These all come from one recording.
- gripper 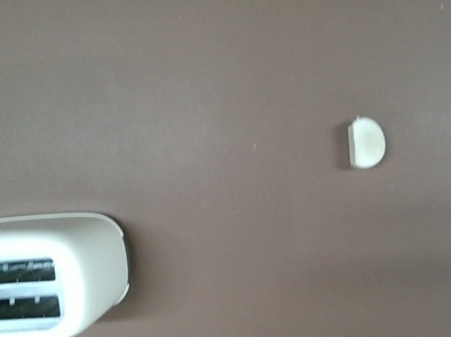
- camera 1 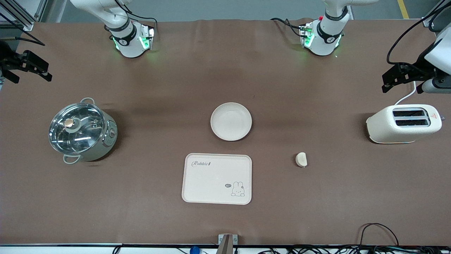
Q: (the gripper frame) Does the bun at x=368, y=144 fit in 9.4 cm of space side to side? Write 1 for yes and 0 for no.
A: 1
